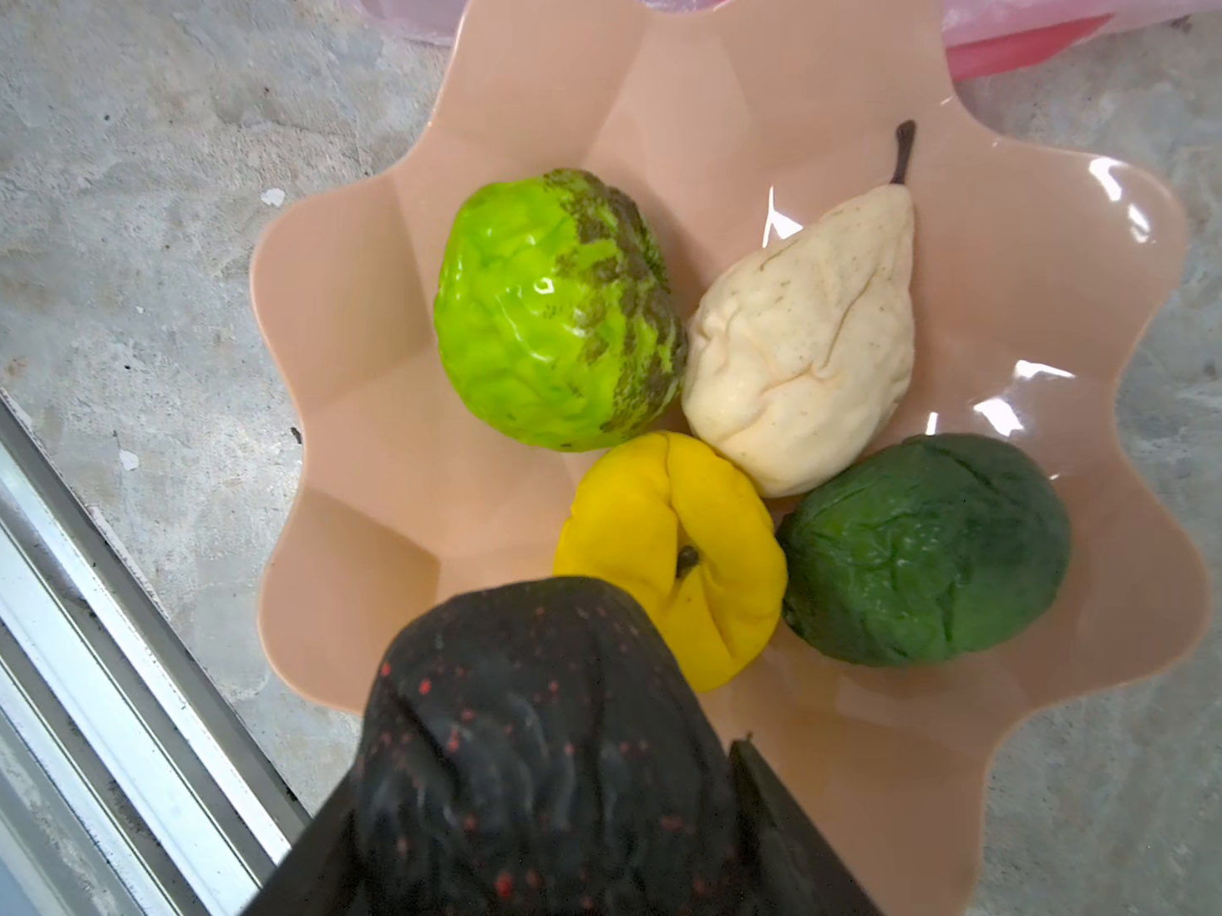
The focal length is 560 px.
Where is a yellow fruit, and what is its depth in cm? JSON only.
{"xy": [676, 547], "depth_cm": 15.0}
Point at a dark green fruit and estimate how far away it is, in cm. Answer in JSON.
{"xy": [927, 547], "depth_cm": 13.7}
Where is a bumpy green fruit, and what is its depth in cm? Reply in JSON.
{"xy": [553, 313], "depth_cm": 13.8}
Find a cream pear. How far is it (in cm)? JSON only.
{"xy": [806, 349], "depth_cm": 14.7}
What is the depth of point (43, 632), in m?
0.220
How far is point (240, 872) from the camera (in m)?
0.213
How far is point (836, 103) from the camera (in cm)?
17.0
